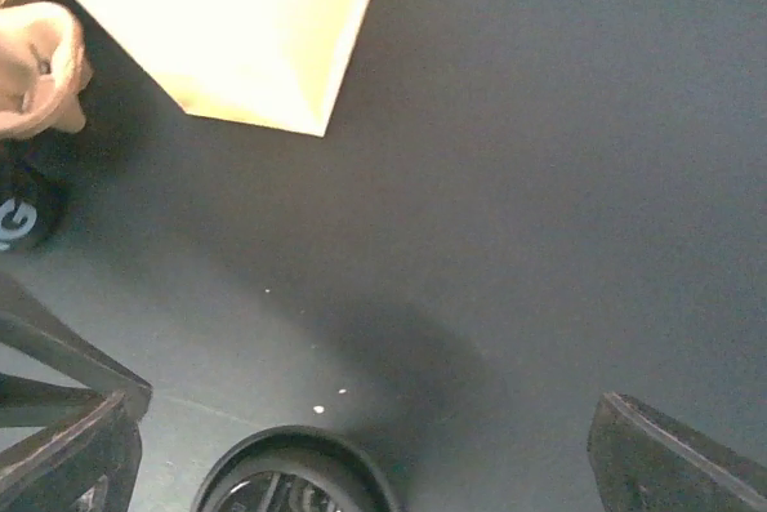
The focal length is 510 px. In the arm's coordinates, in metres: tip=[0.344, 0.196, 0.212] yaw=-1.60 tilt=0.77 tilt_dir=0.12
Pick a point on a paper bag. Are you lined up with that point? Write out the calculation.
Paper bag: pixel (239, 13)
Spot straight below the gripper: (412, 413)
Gap right in the image ≈ -0.070 m
Gap up in the image ≈ 0.180 m
Image right, in the arm's axes = (cos(yaw), sin(yaw)) = (cos(-1.60), sin(-1.60)) = (-0.029, -1.000)
Image up, in the arm's axes = (-sin(yaw), cos(yaw)) = (1.000, -0.029)
Move = gap right * image right + gap up * image up = -0.070 * (-0.029, -1.000) + 0.180 * (1.000, -0.029) = (0.182, 0.065) m
Goal = tip + move = (0.344, 0.196) + (0.182, 0.065) = (0.526, 0.261) m
Length of the move = sqrt(0.182^2 + 0.065^2) = 0.193 m
Lined up (within 0.02 m)? 0.193 >= 0.02, so no
